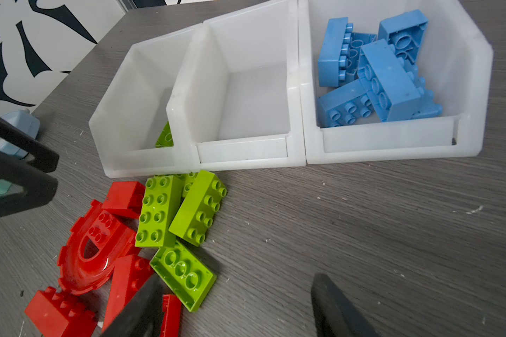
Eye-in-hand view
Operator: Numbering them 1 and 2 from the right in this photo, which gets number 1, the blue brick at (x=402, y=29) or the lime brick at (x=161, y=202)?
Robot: the blue brick
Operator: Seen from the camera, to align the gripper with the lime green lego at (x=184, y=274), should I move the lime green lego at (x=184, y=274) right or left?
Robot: right
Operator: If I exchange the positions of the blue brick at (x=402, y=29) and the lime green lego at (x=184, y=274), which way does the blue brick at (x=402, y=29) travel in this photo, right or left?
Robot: left
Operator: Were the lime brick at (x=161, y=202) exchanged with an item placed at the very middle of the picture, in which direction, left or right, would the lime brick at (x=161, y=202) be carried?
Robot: right
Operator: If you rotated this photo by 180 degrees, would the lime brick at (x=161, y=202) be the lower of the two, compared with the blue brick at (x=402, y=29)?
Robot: no
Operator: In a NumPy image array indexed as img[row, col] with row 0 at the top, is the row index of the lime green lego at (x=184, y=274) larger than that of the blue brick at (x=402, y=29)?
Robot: yes
